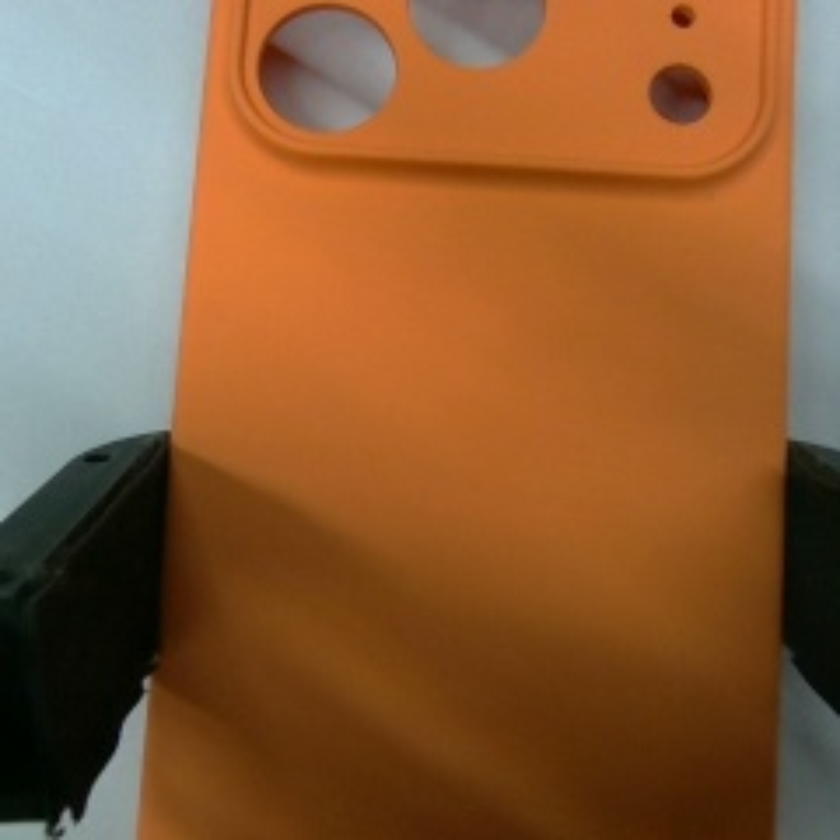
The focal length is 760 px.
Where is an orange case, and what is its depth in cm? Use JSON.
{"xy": [477, 551], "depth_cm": 8.1}
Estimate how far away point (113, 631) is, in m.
0.07
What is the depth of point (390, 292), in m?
0.08
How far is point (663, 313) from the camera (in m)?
0.08
